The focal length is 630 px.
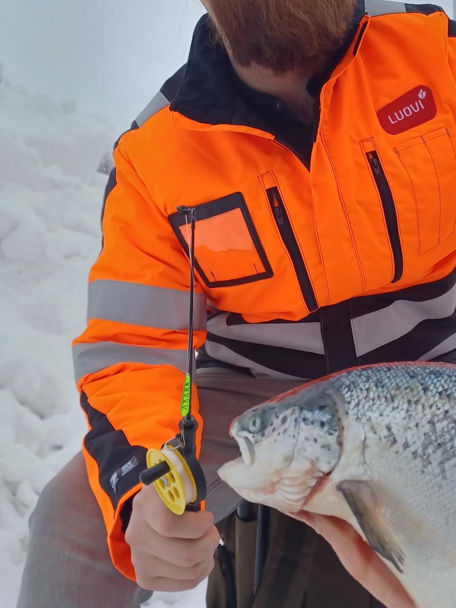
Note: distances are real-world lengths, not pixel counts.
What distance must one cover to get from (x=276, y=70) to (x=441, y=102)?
452mm

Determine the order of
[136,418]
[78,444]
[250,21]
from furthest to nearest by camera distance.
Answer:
[78,444] → [250,21] → [136,418]

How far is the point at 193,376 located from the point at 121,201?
1.58 feet

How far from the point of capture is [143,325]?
1.53m

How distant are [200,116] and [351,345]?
69 centimetres

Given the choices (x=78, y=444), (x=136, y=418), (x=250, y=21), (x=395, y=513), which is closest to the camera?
(x=395, y=513)

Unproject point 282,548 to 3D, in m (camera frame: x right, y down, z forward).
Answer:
(0.14, 0.59, 1.61)

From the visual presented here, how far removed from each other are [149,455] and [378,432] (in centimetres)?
40

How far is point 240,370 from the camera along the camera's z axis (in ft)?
5.88

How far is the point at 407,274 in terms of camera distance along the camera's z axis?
5.10 ft

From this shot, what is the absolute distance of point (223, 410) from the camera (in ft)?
5.56

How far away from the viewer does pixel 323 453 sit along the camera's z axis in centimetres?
96

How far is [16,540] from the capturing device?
242 centimetres

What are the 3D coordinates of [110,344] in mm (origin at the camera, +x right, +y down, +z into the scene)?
(-269, 89, 1510)

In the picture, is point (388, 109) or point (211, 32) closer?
point (388, 109)

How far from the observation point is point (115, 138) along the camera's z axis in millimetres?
5524

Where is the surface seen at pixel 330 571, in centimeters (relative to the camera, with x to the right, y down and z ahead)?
(26, 67, 165)

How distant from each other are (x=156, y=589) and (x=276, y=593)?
17.3 inches

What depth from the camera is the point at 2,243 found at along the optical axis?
3.83 m

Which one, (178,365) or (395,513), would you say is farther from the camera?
(178,365)

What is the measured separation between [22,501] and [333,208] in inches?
72.6

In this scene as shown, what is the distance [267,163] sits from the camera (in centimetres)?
152
